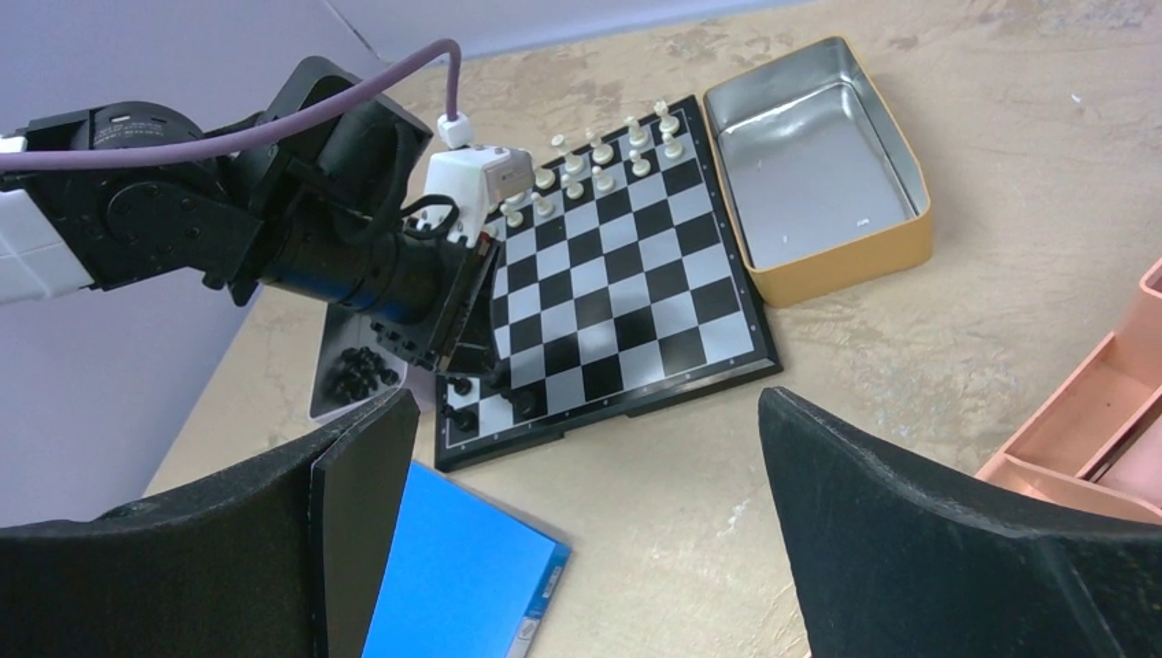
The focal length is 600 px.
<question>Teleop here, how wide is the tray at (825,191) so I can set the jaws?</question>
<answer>13.1 cm</answer>
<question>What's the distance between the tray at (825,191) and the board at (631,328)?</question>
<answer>17.7 cm</answer>
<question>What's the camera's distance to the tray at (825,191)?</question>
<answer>44.2 cm</answer>
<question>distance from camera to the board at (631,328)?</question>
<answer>45.0 cm</answer>
